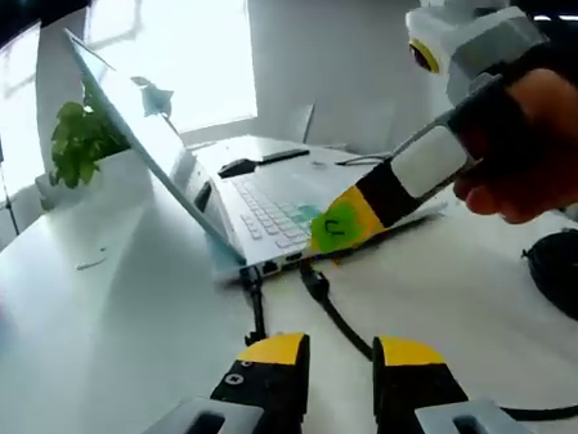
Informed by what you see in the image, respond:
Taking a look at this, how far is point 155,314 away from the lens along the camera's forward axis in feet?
0.678

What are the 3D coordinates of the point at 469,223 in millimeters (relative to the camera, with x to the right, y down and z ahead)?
(202, 8, 261)

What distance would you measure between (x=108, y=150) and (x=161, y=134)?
423 millimetres

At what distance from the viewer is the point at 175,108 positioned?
7.668 ft

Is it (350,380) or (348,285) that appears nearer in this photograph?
(350,380)

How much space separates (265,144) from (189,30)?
1.934 m

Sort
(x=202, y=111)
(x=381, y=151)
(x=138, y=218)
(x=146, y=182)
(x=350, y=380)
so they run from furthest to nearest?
(x=202, y=111) > (x=381, y=151) > (x=146, y=182) > (x=138, y=218) > (x=350, y=380)

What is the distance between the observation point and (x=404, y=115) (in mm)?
2941

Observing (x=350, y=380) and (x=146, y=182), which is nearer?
(x=350, y=380)

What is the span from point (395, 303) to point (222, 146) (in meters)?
1.557

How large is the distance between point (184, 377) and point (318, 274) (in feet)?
0.434

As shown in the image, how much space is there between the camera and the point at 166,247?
0.334 m

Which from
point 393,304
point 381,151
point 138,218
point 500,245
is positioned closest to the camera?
point 393,304

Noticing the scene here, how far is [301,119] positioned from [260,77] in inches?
59.67

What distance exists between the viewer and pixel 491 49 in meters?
0.081

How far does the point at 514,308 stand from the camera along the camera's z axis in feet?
0.447

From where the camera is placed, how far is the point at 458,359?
11.9 cm

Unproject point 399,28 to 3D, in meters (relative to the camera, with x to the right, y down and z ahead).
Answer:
(1.232, -2.308, 2.541)

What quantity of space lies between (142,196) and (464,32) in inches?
29.00

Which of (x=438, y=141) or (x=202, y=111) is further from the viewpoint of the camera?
(x=202, y=111)

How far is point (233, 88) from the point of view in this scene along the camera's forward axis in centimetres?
242.7

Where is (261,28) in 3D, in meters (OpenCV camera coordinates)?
(-0.360, -1.867, 2.273)

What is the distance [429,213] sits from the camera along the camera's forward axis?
278mm
